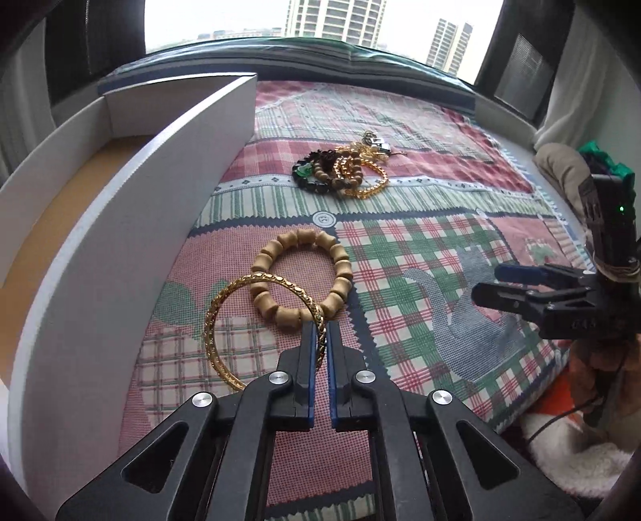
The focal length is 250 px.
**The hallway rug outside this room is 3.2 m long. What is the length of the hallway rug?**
The hallway rug is 3.2 m long.

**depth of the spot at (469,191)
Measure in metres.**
That's 0.350m.

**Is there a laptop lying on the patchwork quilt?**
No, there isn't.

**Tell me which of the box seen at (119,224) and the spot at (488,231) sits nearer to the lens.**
The box seen at (119,224), by the look of it.

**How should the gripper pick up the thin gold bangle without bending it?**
Pinch the rim gently.

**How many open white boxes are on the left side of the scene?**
There is one open white box.

